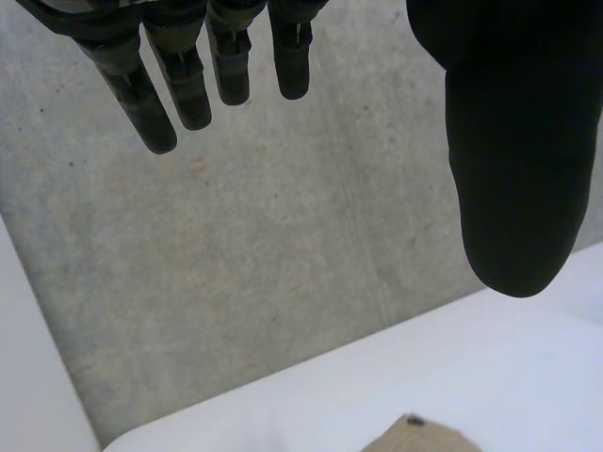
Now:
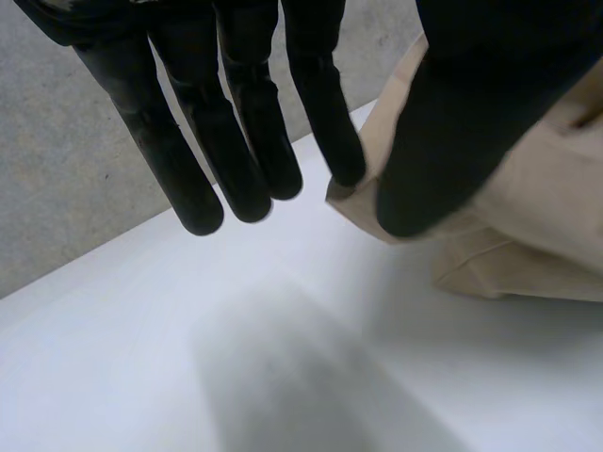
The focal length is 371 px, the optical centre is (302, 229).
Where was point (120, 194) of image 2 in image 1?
[281, 336]
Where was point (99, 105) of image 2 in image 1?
[282, 258]
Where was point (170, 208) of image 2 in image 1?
[321, 355]
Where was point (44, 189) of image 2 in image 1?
[222, 324]
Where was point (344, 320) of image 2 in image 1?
out of view
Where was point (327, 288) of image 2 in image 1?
out of view
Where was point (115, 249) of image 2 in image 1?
[272, 394]
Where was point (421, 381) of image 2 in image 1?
out of view
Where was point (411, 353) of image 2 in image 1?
out of view
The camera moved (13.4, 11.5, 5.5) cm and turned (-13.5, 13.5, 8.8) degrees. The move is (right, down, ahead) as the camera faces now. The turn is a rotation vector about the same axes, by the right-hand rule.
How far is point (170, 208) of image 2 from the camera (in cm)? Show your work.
In image 1: (321, 355)
Lens distortion: small
With the camera's turn undone = (321, 355) rotated by (13.5, -13.5, -8.8) degrees = (246, 266)
Disparity in x = 246 - 170 = 76 px
Pixels from centre = 246 - 302 = -56 px
Depth = (focal length * move right - pixels from centre * move ahead) / disparity = (371 * 13.4 - (-56) * 5.5) / 76 = (4971.4 - (-308)) / 76 = 5279.4 / 76 = 69.5 cm
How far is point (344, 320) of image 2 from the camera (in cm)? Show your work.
In image 1: out of view, so can't triangulate
Depth by eye ~ 26.0 cm
